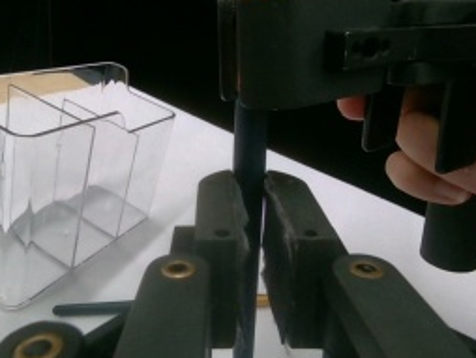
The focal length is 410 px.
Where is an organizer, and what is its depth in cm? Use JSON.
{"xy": [51, 137], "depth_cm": 17.3}
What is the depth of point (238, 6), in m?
0.079
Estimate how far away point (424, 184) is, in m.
0.157
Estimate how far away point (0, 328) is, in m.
0.197
